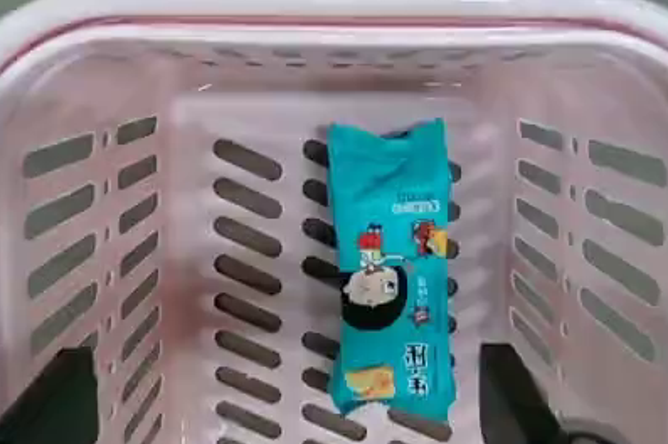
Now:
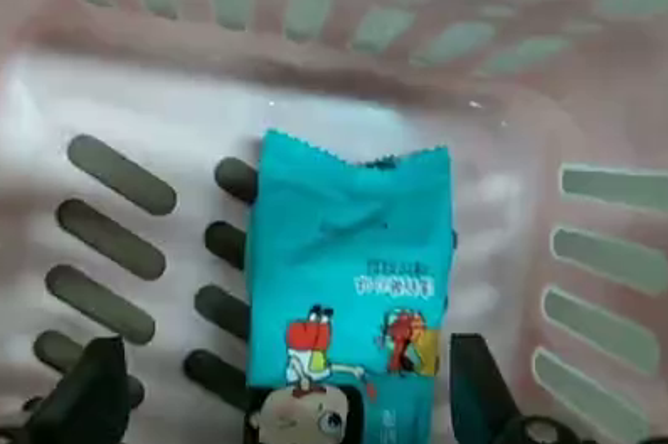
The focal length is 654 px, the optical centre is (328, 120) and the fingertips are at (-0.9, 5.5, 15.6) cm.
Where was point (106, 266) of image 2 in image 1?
[246, 214]
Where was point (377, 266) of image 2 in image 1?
[404, 197]
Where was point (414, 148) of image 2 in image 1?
[422, 120]
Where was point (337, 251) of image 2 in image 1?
[380, 191]
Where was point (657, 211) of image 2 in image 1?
[556, 150]
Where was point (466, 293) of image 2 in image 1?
[472, 202]
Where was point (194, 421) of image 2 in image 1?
[312, 297]
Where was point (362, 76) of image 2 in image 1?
[383, 78]
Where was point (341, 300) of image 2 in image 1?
[385, 219]
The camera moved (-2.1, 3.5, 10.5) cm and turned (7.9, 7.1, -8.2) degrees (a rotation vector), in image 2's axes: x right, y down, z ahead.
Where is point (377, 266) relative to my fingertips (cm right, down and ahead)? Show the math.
Match in image 1: (404, 197)
Lens distortion: small
Without the rotation = (404, 197) rotated by (-7.9, -7.1, 8.2) degrees = (305, 294)
Disparity in x = 305 - 377 = -72 px
Pixels from centre = 305 - 328 = -23 px
Depth = (focal length * move right - pixels from centre * move ahead) / disparity = (654 * (-2.1) - (-23) * 10.5) / (-72) = (-1373.4 - (-241.5)) / (-72) = -1131.9 / (-72) = 15.7 cm
Right of the camera = (x - centre x) * depth / focal length = (377 - 328) * 15.7 / 654 = 1.2 cm
Down from the camera = (y - centre y) * depth / focal length = (266 - 120) * 15.7 / 654 = 3.5 cm
Offset = (right, down, depth) - fingertips = (1.2, 3.5, 15.7) - (-0.9, 5.5, 15.6) = (2.1, -2.0, 0.1) cm
Between the fingers? no
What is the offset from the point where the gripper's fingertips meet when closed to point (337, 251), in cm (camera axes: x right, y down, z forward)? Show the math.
Match in image 1: (380, 191)
Lens distortion: small
Without the rotation = (380, 191) rotated by (-7.9, -7.1, 8.2) degrees = (282, 285)
Disparity in x = 282 - 337 = -55 px
Pixels from centre = 282 - 328 = -46 px
Depth = (focal length * move right - pixels from centre * move ahead) / disparity = (654 * (-2.1) - (-46) * 10.5) / (-55) = (-1373.4 - (-483)) / (-55) = -890.4 / (-55) = 16.2 cm
Right of the camera = (x - centre x) * depth / focal length = (337 - 328) * 16.2 / 654 = 0.2 cm
Down from the camera = (y - centre y) * depth / focal length = (251 - 120) * 16.2 / 654 = 3.2 cm
Offset = (right, down, depth) - fingertips = (0.2, 3.2, 16.2) - (-0.9, 5.5, 15.6) = (1.1, -2.3, 0.6) cm
Between the fingers? no
